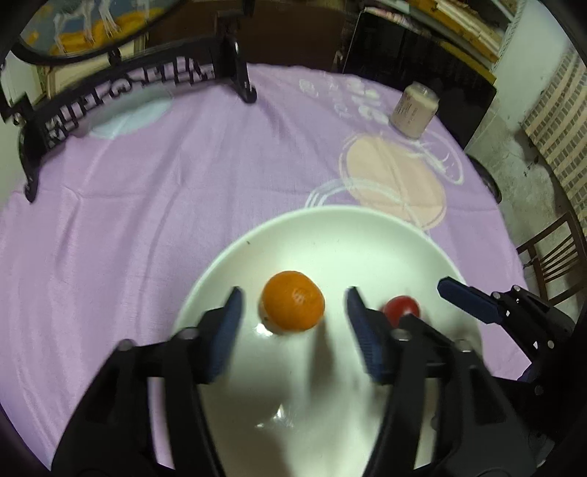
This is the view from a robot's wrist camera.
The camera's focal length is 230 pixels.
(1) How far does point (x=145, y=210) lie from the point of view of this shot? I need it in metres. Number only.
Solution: 0.174
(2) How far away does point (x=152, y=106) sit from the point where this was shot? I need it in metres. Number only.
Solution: 0.258
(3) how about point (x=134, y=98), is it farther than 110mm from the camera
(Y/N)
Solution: Y
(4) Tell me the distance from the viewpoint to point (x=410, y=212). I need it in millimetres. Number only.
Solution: 236
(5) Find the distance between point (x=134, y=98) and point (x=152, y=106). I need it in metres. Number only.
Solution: 0.050
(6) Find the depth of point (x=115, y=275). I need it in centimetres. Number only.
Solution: 14.2
